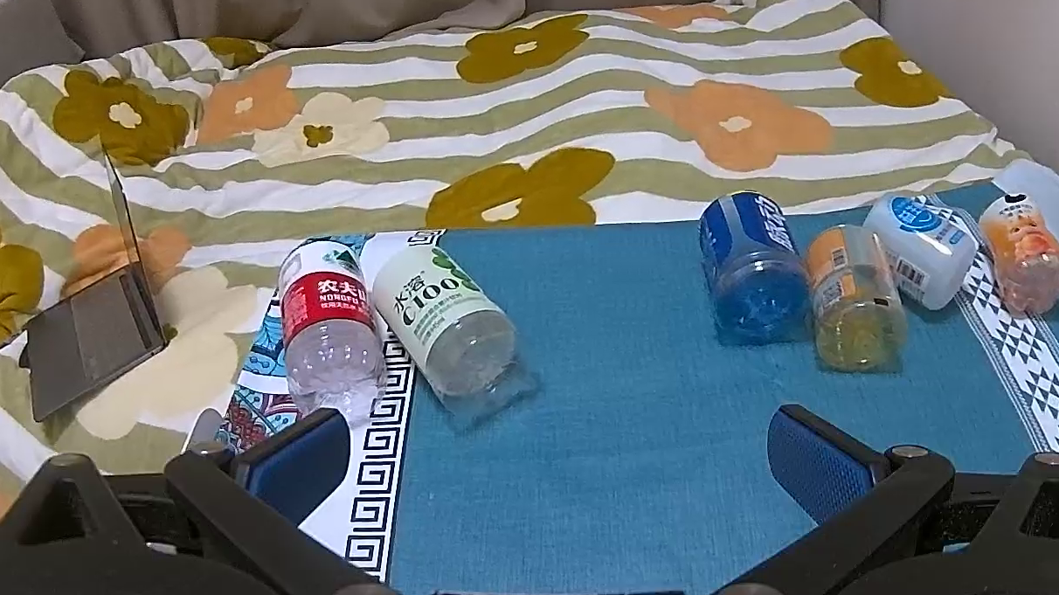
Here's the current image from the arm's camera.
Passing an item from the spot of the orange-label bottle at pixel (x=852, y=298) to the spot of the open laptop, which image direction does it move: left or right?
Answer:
Left.
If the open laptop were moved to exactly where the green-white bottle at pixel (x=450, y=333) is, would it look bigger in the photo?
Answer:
Yes.
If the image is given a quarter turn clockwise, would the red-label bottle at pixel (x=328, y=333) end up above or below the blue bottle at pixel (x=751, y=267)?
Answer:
Above.
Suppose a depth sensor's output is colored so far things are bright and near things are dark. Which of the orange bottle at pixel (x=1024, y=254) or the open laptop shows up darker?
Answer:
The orange bottle.
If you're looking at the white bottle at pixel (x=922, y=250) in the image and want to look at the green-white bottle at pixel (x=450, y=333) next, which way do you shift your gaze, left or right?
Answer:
Left.
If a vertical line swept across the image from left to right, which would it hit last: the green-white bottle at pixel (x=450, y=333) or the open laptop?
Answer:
The green-white bottle.
